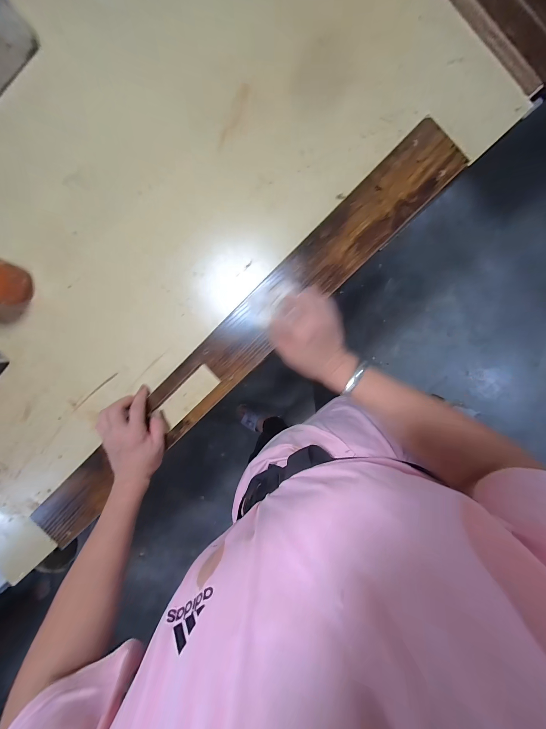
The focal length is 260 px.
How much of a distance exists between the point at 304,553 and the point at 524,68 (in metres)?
0.65

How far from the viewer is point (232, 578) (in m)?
0.20

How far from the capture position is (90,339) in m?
0.44

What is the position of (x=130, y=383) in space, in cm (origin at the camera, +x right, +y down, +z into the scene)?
(-24.3, 3.2, 44.4)

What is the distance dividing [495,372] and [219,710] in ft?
5.14

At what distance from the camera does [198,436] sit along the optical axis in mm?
1331

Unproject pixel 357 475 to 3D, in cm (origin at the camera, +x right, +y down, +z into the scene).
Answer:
(7.8, 10.2, 24.1)

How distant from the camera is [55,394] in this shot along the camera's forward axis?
1.511ft

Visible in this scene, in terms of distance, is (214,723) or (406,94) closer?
(214,723)

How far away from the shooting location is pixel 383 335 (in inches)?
47.45

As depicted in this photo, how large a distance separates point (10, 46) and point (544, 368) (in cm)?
187.0

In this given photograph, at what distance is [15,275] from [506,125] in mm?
755

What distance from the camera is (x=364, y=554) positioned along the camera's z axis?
164mm

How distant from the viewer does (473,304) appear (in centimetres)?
117.8

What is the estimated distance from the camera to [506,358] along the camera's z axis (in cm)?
121.4

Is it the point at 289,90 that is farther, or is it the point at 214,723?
the point at 289,90

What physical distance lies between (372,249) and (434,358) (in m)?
1.05

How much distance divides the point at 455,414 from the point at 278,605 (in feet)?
0.86

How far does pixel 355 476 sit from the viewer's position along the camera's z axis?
9.43 inches

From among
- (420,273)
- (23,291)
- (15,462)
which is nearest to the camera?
(23,291)

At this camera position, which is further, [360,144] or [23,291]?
[23,291]

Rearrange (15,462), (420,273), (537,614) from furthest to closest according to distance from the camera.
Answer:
(420,273) → (15,462) → (537,614)

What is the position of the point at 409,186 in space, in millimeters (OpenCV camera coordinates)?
(190, -247, 363)
